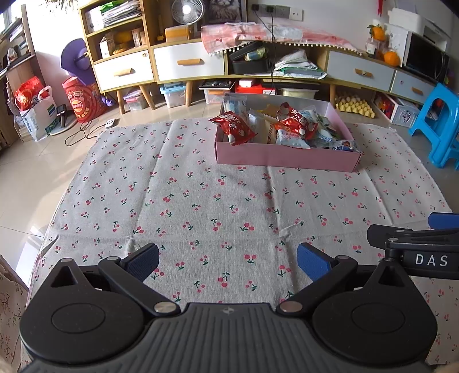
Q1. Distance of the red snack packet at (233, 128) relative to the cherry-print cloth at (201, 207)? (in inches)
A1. About 5.1 in.

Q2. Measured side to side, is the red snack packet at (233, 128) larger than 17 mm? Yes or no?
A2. Yes

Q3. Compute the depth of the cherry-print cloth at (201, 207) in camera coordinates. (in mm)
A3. The camera is 299 mm from the cherry-print cloth at (201, 207).

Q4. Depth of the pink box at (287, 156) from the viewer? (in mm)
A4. The depth is 329 mm.

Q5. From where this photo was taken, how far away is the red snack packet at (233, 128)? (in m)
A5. About 0.318 m.

